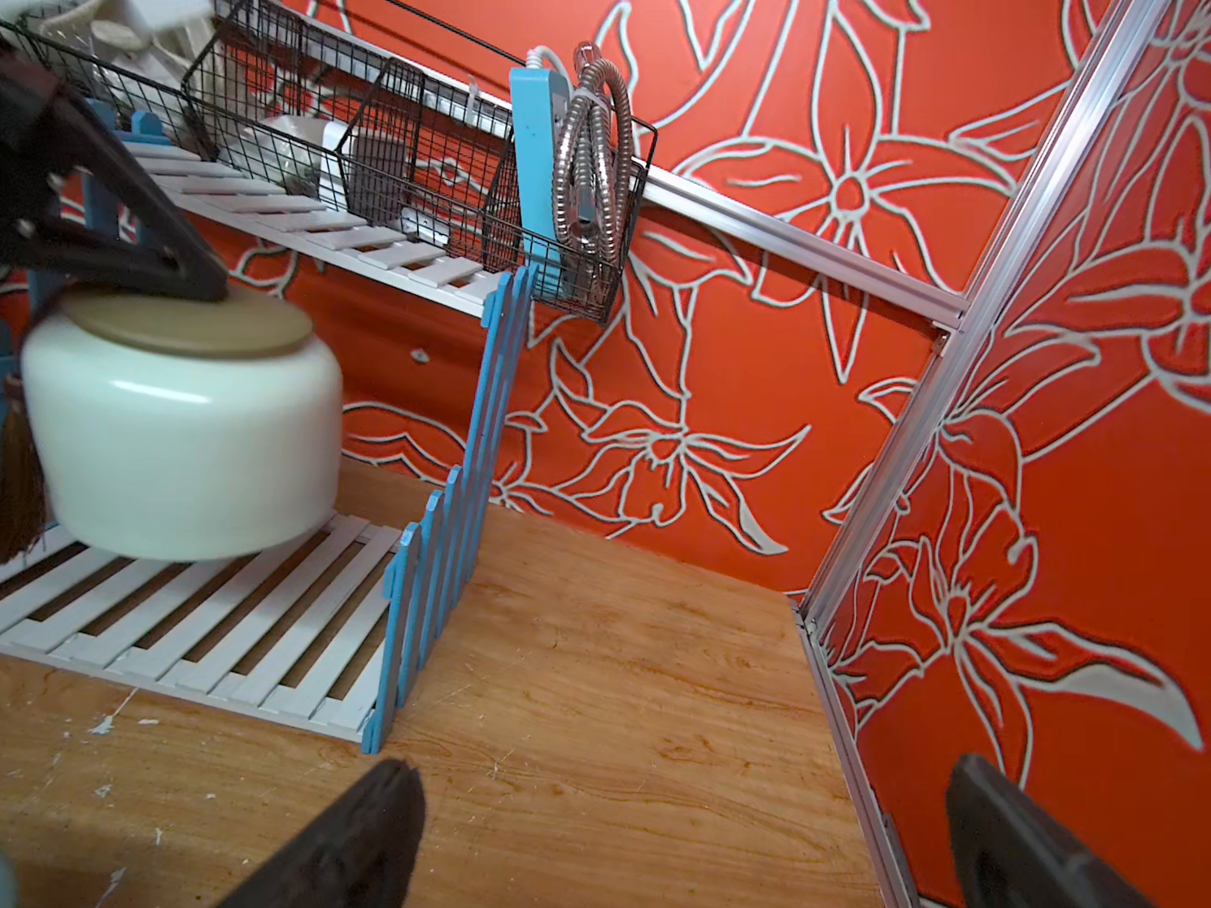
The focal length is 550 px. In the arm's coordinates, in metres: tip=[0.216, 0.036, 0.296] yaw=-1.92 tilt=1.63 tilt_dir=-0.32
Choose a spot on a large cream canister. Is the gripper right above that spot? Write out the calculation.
Large cream canister: pixel (185, 438)
Where the gripper would land: below the picture
Error right in the picture ≈ -0.232 m
Error up in the picture ≈ 0.185 m
Picture right, in the arm's axes = (cos(yaw), sin(yaw)) = (cos(-1.92), sin(-1.92)) = (-0.342, -0.940)
Picture up, in the arm's axes = (-sin(yaw), cos(yaw)) = (0.940, -0.342)
Move = error right · picture right + error up · picture up = -0.232 · (-0.342, -0.940) + 0.185 · (0.940, -0.342) = (0.253, 0.155) m
Goal = tip + move = (0.216, 0.036) + (0.253, 0.155) = (0.469, 0.191) m
Distance to move = √(0.253² + 0.155²) = 0.297 m
Lined up (within 0.02 m)? 0.297 ≥ 0.02, so no
